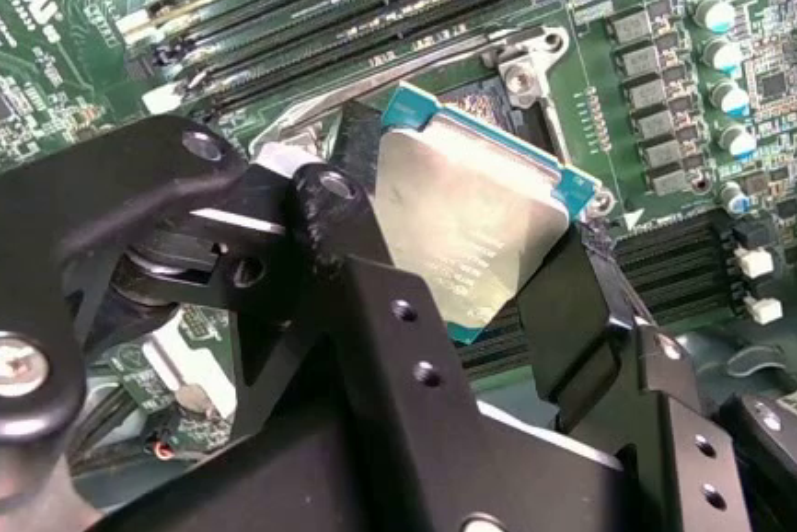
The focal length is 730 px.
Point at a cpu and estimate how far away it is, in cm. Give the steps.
Location: (475, 227)
Edges: (385, 110), (536, 270)
Apparent size = √((536 − 385)² + (270 − 110)²) = 220 px
Physical size ≈ 4.7 cm
Depth = focal length × physical size ÷ apparent size = 730 × 4.7 ÷ 220 = 15.6 cm
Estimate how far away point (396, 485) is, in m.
0.067
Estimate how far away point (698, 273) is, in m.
0.251
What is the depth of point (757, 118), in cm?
22.3
